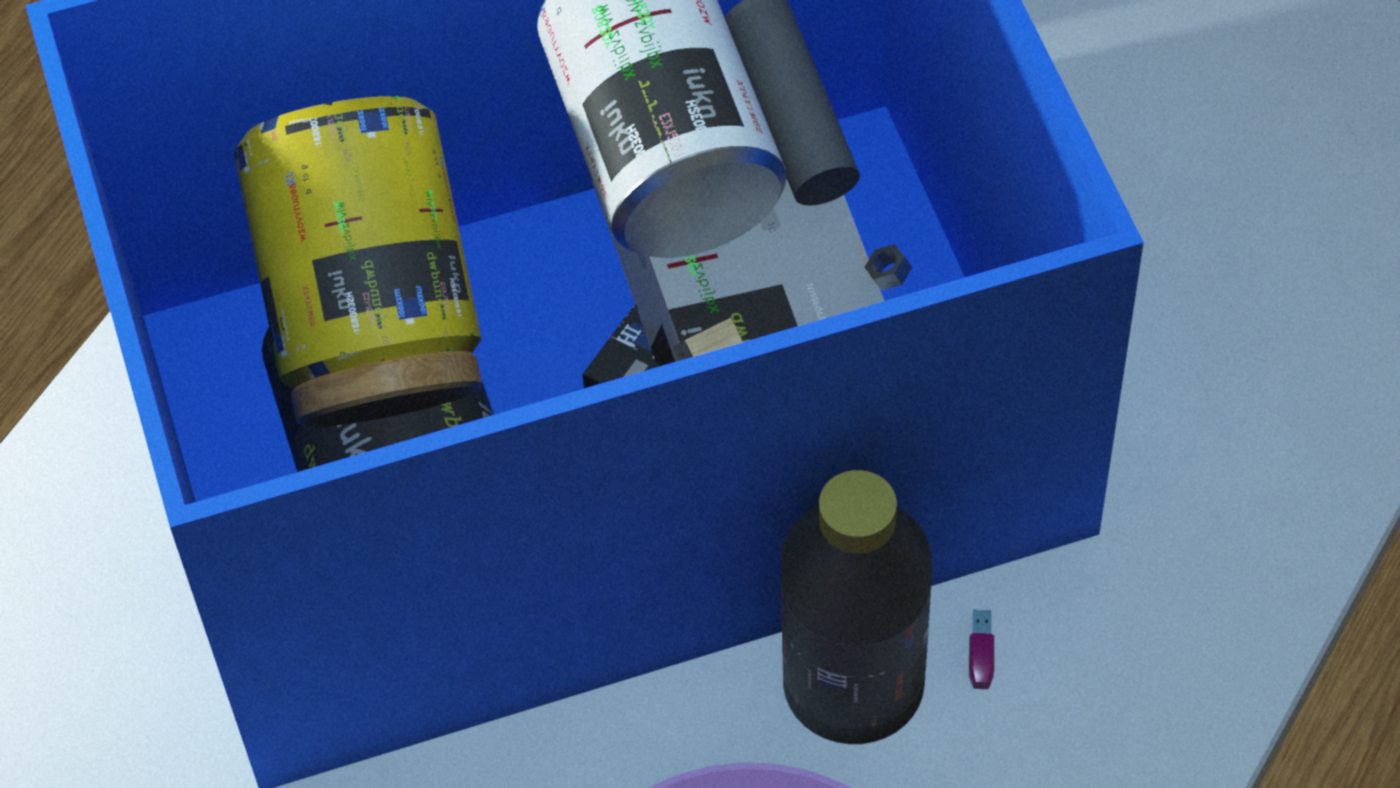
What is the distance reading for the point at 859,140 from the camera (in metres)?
1.49

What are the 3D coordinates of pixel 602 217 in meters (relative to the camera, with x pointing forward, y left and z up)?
(1.472, 0.046, 0.083)

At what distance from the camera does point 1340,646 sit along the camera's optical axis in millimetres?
2355

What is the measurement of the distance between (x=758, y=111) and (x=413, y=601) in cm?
23.9

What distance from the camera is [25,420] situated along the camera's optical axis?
1424mm

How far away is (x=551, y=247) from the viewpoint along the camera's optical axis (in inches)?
57.63

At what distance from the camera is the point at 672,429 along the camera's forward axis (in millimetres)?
1190

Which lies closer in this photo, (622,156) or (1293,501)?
(622,156)

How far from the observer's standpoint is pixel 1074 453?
1307mm

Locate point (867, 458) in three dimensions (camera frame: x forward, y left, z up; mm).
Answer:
(1255, -67, -26)

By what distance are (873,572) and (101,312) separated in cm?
144.9

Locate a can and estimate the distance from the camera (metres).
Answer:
(664, 120), 1.234 metres

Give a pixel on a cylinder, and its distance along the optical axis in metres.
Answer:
(793,101), 1.313 metres

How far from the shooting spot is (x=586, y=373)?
133.1cm

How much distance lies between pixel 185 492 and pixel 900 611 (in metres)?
0.28

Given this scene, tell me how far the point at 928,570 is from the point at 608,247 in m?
0.29

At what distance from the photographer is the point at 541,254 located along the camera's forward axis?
1.46 m

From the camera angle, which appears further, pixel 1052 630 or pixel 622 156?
pixel 1052 630

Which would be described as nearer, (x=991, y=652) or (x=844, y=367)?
(x=844, y=367)
